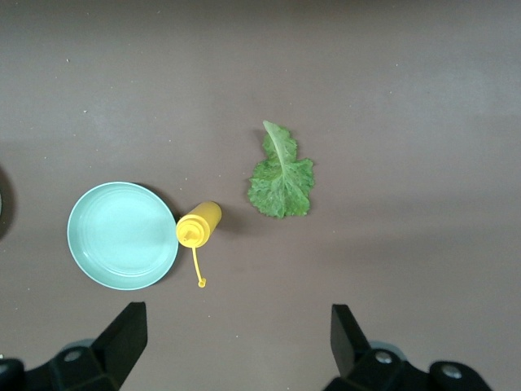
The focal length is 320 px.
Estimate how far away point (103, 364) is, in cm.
11.2
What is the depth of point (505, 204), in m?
0.566
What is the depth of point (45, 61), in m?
0.536
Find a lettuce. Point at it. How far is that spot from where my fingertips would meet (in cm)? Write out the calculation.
Where the fingertips would meet: pixel (241, 311), depth ≈ 16.4 cm
Lettuce: pixel (281, 174), depth ≈ 54.5 cm
Ahead = object depth - fingertip depth = 54.5 - 16.4 = 38.1 cm
Right of the fingertips ≈ 4.3 cm
Down from the fingertips ≈ -9.8 cm
Total distance = sqrt(ahead^2 + right^2 + down^2) = sqrt(38.1^2 + 4.3^2 + (-9.8)^2) = 39.6 cm
